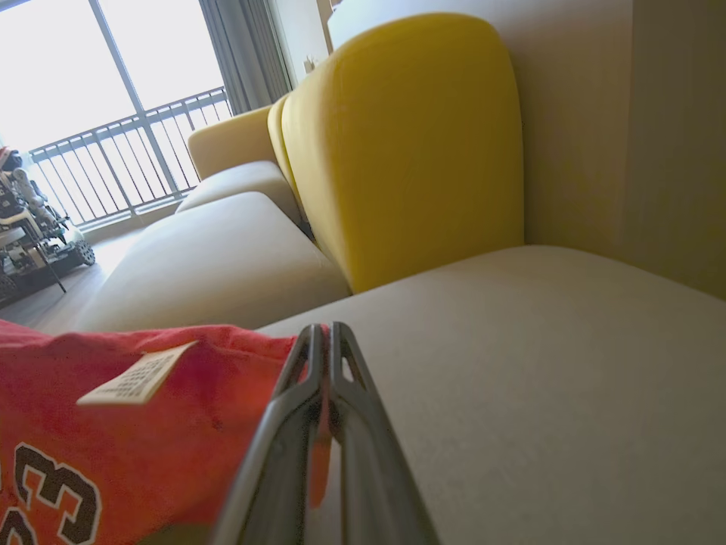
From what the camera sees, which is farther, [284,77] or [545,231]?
[284,77]

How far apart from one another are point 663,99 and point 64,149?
4.42m

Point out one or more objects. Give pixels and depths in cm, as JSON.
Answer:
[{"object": "yellow cushion", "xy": [411, 136], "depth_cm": 58.5}]

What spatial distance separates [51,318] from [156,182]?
2203 millimetres

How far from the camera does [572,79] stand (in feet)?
1.72

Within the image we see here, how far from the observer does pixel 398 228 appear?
0.64m

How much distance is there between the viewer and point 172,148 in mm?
3627

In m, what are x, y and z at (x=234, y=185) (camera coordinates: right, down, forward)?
(-0.669, -0.453, 1.915)

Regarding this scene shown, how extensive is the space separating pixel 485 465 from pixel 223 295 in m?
0.56

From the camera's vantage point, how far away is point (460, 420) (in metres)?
0.28

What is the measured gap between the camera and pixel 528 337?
14.22 inches

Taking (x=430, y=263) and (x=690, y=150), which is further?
(x=430, y=263)

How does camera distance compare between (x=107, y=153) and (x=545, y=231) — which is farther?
(x=107, y=153)

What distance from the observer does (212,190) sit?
1.91 m

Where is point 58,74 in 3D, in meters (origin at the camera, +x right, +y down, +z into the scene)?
(-2.750, -1.810, 3.165)

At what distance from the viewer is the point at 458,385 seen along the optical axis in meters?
0.32

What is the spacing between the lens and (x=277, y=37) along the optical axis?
3.19 metres

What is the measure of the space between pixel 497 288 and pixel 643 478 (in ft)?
0.85
